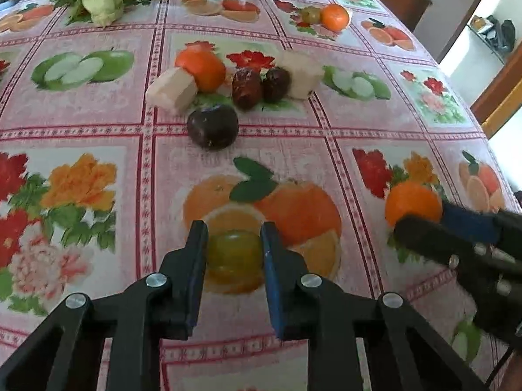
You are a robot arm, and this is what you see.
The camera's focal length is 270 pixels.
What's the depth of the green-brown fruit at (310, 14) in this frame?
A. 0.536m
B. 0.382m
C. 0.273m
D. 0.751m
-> C. 0.273m
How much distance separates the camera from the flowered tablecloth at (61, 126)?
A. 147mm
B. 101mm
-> A. 147mm
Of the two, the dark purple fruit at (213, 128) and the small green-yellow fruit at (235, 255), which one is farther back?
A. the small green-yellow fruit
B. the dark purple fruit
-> B. the dark purple fruit
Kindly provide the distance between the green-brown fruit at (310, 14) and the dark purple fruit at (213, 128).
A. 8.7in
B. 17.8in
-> A. 8.7in
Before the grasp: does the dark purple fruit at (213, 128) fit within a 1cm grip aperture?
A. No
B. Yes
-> A. No
